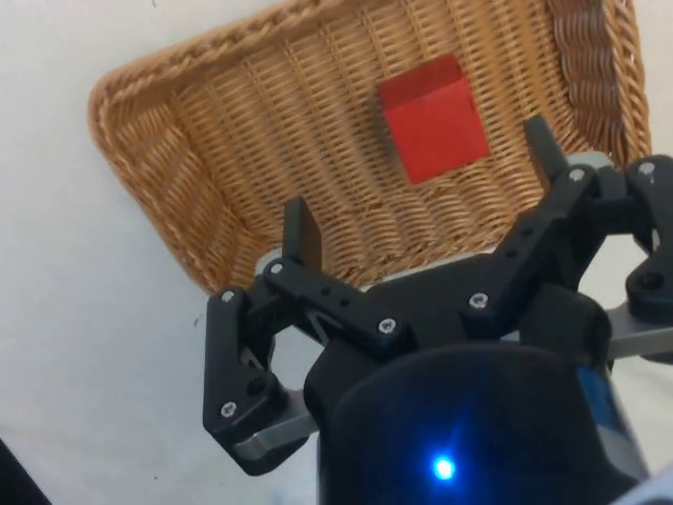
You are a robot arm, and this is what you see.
Which one is less deep in the scene, pixel (73, 310) or the basket at (159, 138)? the basket at (159, 138)
Find the depth of the cube at (433, 118). Give it in inches. 14.1 in
Pixel (128, 311) — depth? Give it in inches. 20.6 in
Camera distance of pixel (372, 159)? Give it in inches. 17.0 in
What's the distance to pixel (584, 132) from the camera position? Give it in inches. 16.3 in
